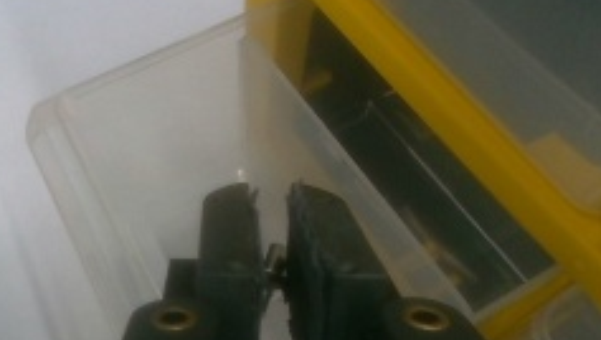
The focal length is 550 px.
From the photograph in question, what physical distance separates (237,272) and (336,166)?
0.093 metres

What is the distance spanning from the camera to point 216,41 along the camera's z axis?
0.610 feet

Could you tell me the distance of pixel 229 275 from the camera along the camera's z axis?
0.077 meters

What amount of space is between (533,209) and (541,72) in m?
0.033

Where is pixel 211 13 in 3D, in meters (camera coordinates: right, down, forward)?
(-0.054, -0.093, 0.329)

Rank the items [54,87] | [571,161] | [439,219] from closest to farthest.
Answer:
1. [571,161]
2. [439,219]
3. [54,87]

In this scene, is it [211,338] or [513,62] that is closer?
[211,338]

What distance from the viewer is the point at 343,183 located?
6.59 inches

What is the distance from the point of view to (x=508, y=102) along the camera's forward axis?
149 millimetres

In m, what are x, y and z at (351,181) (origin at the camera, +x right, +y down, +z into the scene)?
(0.014, 0.003, 0.162)

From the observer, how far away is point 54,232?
24.4 cm

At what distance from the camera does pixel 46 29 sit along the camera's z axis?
31.1cm

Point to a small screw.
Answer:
(272, 262)

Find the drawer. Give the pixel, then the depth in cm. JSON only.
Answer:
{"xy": [128, 138], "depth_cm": 19.1}

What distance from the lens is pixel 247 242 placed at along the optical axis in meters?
0.085

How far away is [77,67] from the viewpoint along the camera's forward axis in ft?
0.975

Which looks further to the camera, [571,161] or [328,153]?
[328,153]

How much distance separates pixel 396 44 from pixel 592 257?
74 mm
